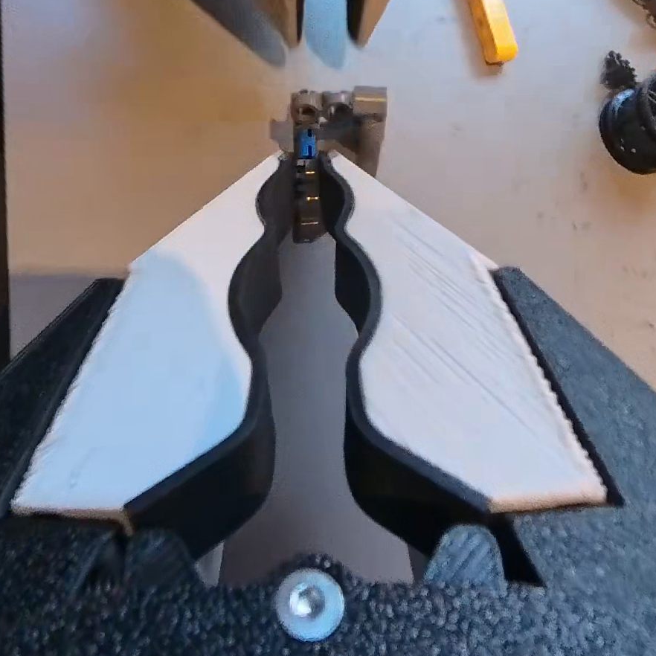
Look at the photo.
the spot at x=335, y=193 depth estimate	124 millimetres
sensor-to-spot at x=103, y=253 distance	147 millimetres
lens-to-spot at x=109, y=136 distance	150 millimetres
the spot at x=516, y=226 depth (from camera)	186 millimetres
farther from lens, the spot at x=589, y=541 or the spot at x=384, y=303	The spot at x=384, y=303
